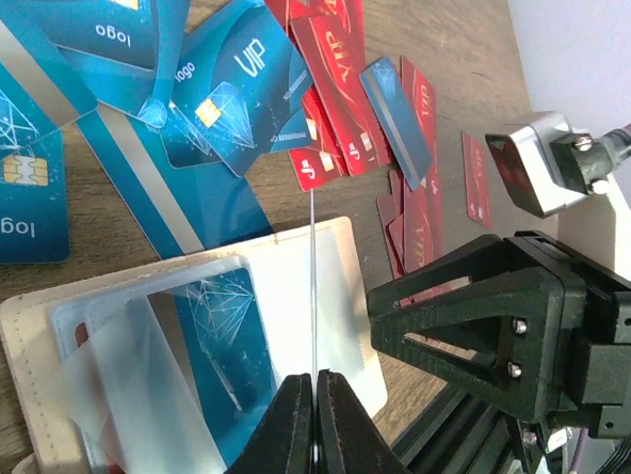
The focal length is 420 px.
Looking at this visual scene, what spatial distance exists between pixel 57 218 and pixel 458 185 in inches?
12.42

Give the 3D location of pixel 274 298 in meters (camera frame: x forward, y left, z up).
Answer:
(0.175, 0.017, -0.026)

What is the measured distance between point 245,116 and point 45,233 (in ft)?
0.32

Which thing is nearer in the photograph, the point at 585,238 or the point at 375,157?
the point at 585,238

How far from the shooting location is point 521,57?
632 millimetres

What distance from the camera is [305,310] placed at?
0.624 ft

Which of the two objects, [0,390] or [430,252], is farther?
[430,252]

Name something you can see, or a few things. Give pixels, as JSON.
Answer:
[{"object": "clear sleeve", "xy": [154, 370]}]

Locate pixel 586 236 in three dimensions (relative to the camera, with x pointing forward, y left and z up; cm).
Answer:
(18.7, -12.2, 0.0)

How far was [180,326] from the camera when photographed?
5.30 inches

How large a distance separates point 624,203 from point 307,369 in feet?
0.49

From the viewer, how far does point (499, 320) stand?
20.9 centimetres

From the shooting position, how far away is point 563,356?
0.557ft

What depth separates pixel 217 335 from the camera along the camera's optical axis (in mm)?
145

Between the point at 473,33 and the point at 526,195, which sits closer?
the point at 526,195

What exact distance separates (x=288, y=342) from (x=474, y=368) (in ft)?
0.28

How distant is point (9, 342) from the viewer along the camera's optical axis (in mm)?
107

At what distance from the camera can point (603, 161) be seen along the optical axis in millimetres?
163
